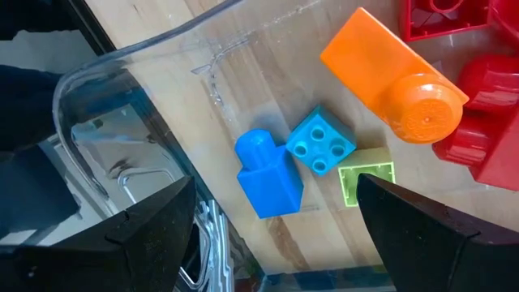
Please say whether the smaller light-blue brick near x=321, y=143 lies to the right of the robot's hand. Yes.
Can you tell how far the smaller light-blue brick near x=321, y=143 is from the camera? ~0.165 metres.
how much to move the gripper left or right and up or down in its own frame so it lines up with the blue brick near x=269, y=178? 0.003 metres to the left, 0.028 metres down.
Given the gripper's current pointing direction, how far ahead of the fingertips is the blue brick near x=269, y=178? ~0.062 metres.
